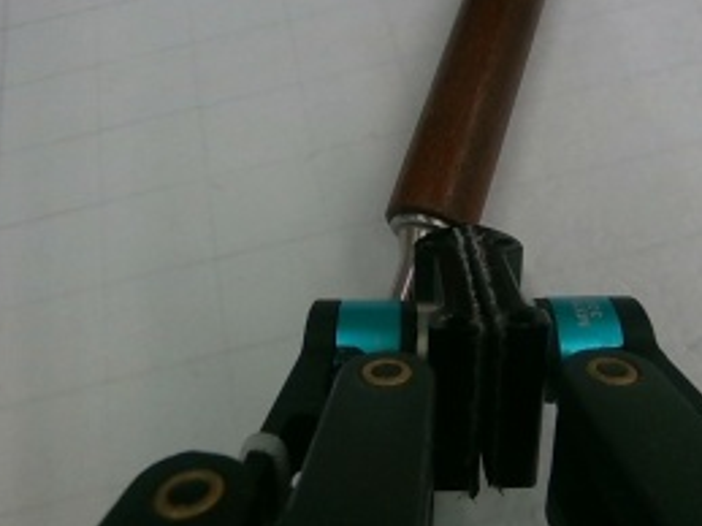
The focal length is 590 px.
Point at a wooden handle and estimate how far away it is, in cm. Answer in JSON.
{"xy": [478, 82], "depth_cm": 9.8}
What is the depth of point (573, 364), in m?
0.069
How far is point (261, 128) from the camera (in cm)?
13.3
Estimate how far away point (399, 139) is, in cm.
12.9
